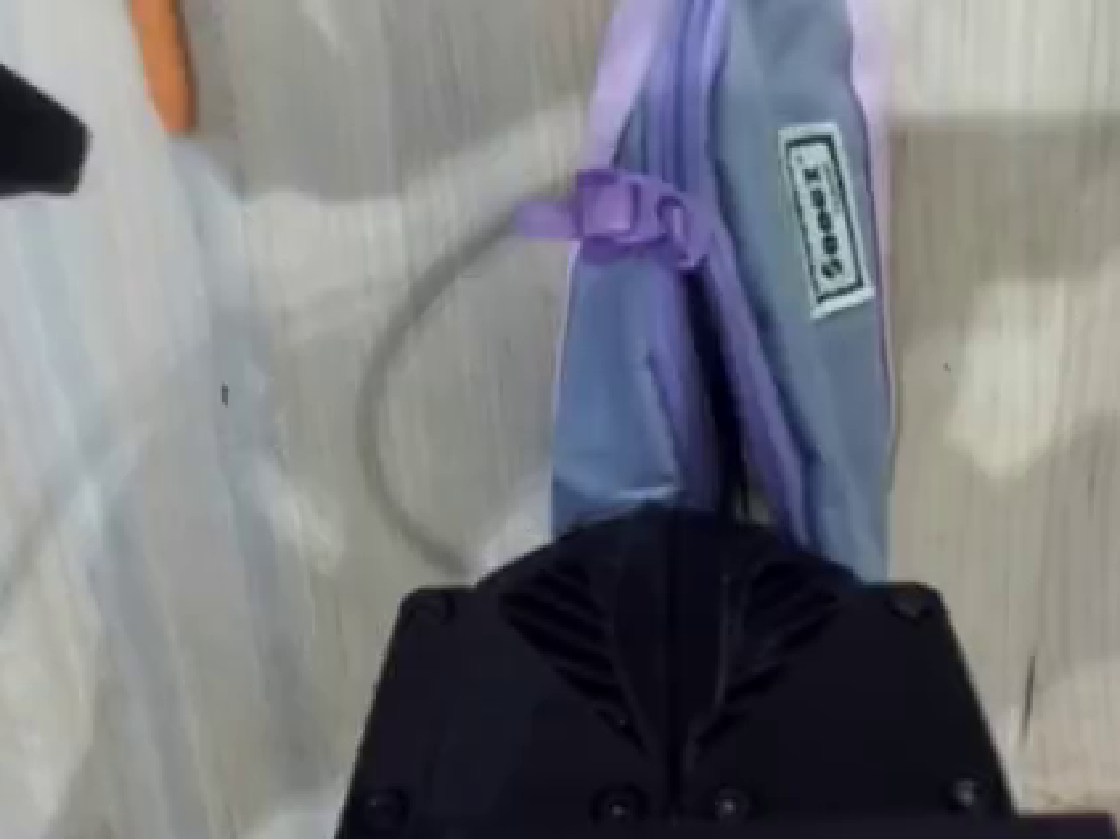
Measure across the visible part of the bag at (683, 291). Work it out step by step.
True span ≈ 6.5 cm
Edge pixels: (569, 294), (881, 286)
Apparent span = sqrt((881 - 569)^2 + (294 - 286)^2) = 312 px
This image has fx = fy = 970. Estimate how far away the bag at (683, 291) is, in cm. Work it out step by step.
Depth = focal length * true span / apparent span = 970 * 6.5 / 312 = 20.2 cm
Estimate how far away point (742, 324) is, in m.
0.191
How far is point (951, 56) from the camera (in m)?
0.245
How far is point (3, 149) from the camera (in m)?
0.145
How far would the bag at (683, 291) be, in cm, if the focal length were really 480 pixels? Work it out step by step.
Depth = focal length * true span / apparent span = 480 * 6.5 / 312 = 10.0 cm
